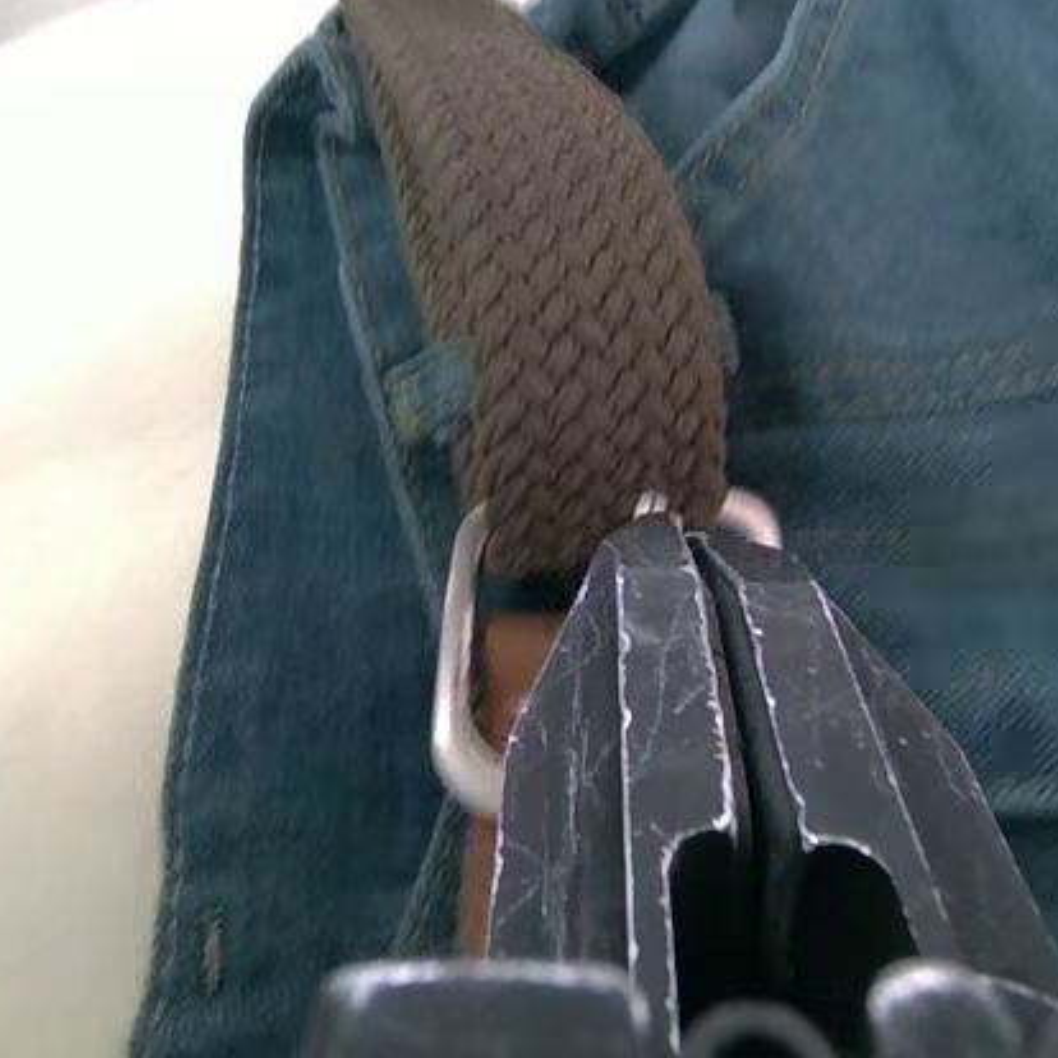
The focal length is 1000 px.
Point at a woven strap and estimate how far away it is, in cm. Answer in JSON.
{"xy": [545, 290], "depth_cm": 11.2}
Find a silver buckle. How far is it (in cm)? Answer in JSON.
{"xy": [461, 688], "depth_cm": 10.5}
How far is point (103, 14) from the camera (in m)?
0.243
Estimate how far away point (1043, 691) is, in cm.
12.0
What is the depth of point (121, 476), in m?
0.165
